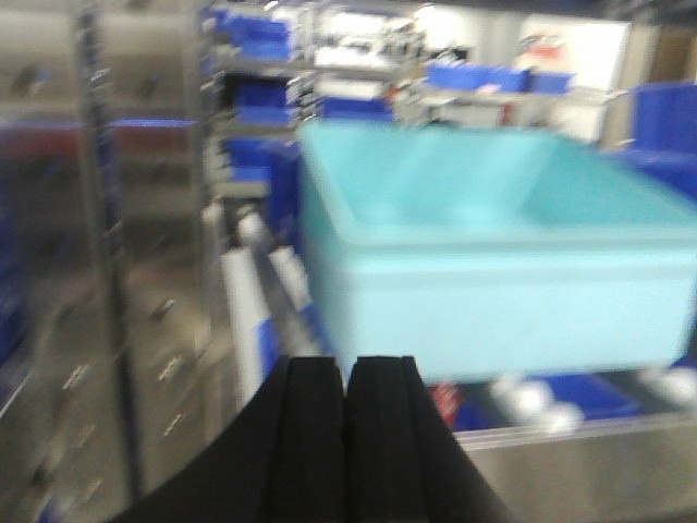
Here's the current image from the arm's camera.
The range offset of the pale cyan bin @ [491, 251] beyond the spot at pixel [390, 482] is 32.0 centimetres.
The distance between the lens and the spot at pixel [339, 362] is 43.1 centimetres.
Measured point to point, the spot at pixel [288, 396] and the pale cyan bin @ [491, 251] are 32.3 centimetres apart.
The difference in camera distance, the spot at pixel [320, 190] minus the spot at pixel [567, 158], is -16.5 centimetres.
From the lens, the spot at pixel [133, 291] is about 35.3 centimetres away.
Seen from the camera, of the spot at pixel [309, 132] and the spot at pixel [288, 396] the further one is the spot at pixel [309, 132].
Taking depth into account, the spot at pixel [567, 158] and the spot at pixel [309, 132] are 29.7 centimetres apart.
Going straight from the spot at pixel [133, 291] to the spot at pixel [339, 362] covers 16.8 centimetres.
